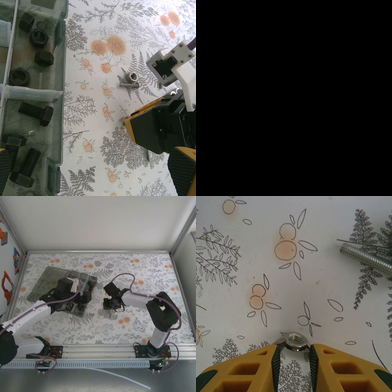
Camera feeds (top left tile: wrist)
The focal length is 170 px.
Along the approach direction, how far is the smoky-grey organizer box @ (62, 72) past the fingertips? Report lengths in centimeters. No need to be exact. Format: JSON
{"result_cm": 13}
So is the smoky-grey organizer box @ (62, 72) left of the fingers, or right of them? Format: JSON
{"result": "left"}
